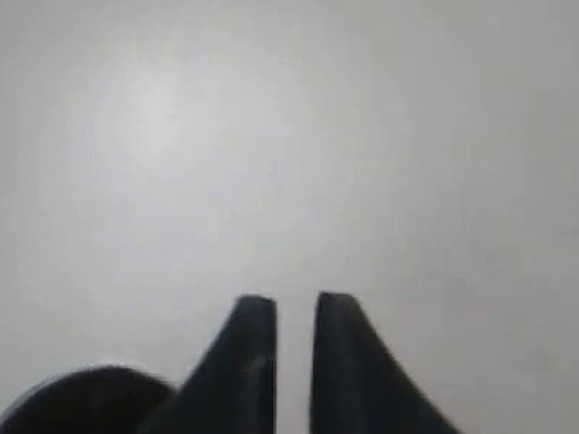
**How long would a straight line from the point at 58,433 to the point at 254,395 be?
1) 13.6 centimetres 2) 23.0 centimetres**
1

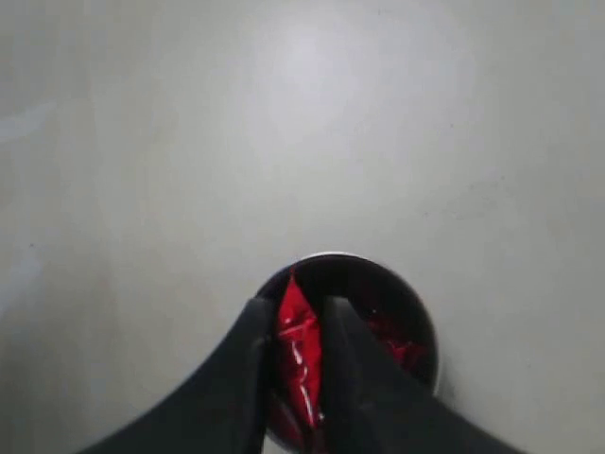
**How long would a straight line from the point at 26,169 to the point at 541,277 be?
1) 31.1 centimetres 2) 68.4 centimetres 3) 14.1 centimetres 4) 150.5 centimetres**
1

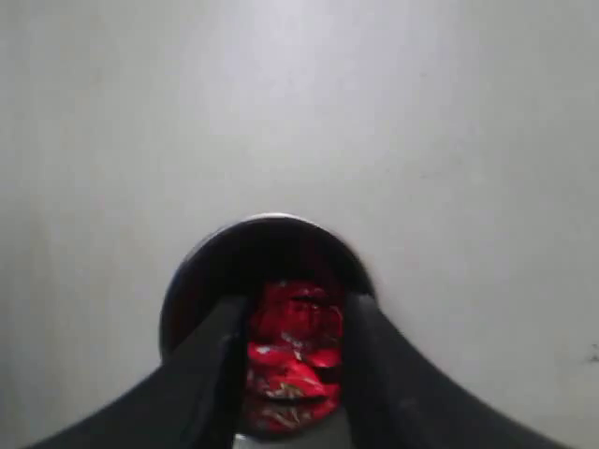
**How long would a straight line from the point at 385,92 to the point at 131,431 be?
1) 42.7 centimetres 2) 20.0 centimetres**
2

